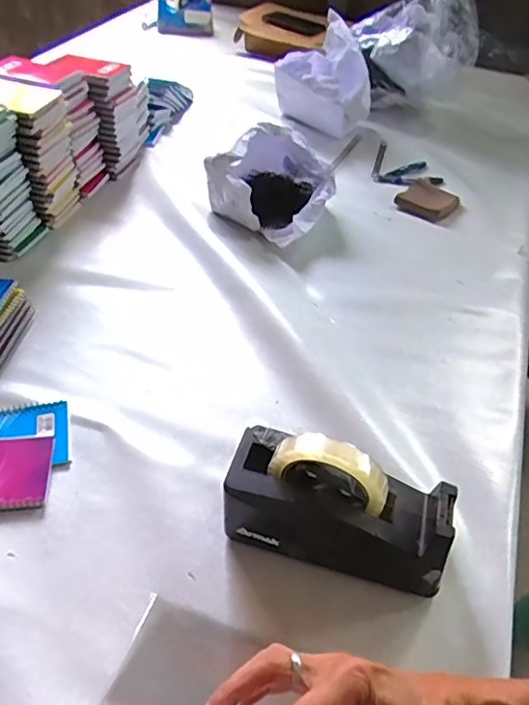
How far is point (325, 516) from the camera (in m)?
0.46
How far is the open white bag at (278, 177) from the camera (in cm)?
91.9
